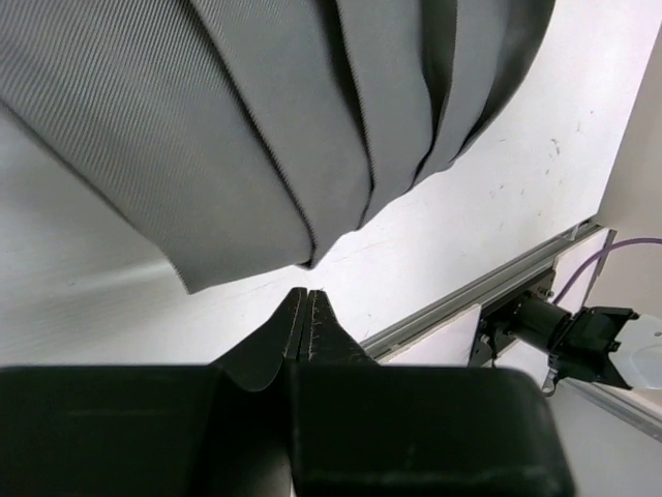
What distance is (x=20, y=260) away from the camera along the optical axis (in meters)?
0.17

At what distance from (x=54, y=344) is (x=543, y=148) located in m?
0.47

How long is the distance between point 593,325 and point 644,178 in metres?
0.34

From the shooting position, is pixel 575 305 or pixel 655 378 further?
pixel 575 305

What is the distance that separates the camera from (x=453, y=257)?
0.41m

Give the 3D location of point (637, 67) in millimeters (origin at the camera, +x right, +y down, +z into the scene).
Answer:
(410, -240, 524)

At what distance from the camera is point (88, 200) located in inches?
7.09

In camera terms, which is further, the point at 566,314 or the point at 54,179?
the point at 566,314

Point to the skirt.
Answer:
(259, 134)

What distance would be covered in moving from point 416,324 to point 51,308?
0.32 m

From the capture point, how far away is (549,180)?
1.590 feet

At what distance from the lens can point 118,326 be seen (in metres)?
0.21

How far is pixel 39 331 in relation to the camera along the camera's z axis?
188 mm

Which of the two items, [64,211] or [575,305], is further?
[575,305]

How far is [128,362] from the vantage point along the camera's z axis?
0.732 feet

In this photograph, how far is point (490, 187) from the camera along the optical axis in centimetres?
40.2

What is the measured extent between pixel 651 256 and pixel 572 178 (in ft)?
0.92

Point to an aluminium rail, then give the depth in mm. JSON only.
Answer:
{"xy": [455, 311], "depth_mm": 454}

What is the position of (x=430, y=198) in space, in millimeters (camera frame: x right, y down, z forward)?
(91, -46, 345)
